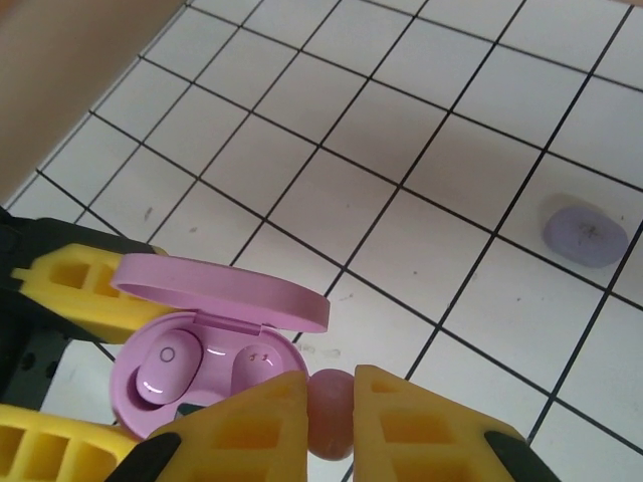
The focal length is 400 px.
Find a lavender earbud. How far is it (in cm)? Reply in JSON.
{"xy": [584, 229], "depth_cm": 32.2}
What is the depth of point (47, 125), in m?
0.525
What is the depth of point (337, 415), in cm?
8.1
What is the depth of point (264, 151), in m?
0.441
